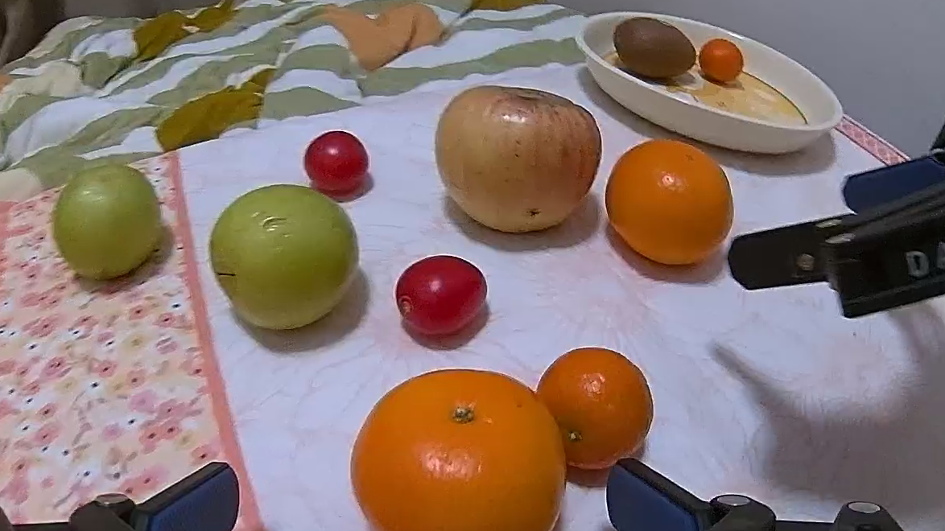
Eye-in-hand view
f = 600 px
A box must be placed so both the green fruit at (284,248) and the red cherry tomato at (440,295) are to its right in the image. Which one should it sit just beside, the green fruit at (284,248) or the red cherry tomato at (440,295)? Return JSON.
=> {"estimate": "the green fruit"}
If the photo were rotated a quarter turn clockwise, would the green fruit at (284,248) end up nearer the top or bottom? Return JSON.
=> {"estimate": "top"}
Which has less clearance from the photo's bottom edge, the larger orange at (458,458) or the red cherry tomato at (440,295)? Return JSON.
=> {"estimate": "the larger orange"}
Reading the image from its top edge downward, does the larger orange at (458,458) come before the red cherry tomato at (440,295)? Return JSON.
=> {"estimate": "no"}
Does reaching the red cherry tomato at (440,295) with the camera take a longer move than reaching the larger orange at (458,458)? Return JSON.
=> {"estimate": "yes"}
